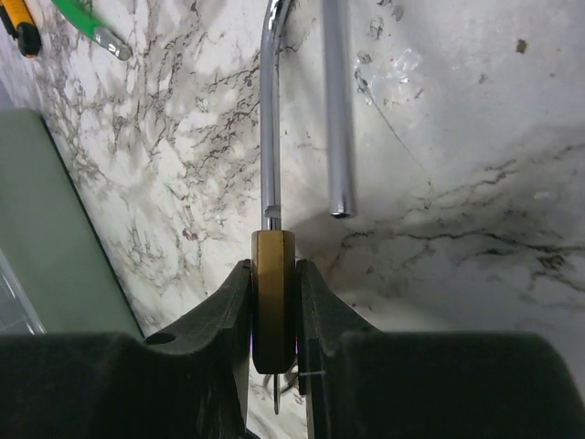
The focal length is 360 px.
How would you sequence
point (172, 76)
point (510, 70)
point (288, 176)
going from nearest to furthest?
point (510, 70) < point (288, 176) < point (172, 76)

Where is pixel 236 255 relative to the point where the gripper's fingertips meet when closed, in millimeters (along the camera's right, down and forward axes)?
(-30, 1, 71)

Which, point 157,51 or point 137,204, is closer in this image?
point 157,51

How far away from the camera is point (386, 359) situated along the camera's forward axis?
3.2 centimetres

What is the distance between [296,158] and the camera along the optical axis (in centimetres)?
14.6

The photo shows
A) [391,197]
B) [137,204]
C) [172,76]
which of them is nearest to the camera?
[391,197]

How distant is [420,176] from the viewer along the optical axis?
10.9 cm

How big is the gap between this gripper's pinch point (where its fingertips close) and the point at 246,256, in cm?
6.6

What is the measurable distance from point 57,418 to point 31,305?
0.536 m

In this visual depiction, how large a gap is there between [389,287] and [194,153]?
0.135m

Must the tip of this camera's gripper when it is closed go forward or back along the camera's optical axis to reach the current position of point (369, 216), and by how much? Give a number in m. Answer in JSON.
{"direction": "back", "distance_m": 0.019}

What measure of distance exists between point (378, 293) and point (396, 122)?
0.068 m

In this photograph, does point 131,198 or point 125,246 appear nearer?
point 131,198

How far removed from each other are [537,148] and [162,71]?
186 mm

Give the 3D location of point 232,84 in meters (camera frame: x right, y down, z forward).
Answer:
(-0.027, -0.060, 0.157)

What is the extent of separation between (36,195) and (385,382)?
1.842 ft

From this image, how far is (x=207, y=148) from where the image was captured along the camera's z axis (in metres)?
0.195

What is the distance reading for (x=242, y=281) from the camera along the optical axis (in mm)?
115

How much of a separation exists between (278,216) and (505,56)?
78 mm

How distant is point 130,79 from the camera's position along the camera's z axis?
23.1 cm

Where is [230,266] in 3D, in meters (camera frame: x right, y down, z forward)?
(-0.042, 0.029, 0.232)

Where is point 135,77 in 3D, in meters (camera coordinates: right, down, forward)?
(-0.101, -0.091, 0.224)

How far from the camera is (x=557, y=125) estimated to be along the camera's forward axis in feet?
0.259

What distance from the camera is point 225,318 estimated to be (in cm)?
8.6

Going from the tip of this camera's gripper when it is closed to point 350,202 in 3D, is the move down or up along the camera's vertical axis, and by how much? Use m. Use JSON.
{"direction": "up", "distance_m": 0.027}

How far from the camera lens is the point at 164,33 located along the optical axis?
0.181 metres

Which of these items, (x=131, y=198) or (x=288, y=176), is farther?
(x=131, y=198)
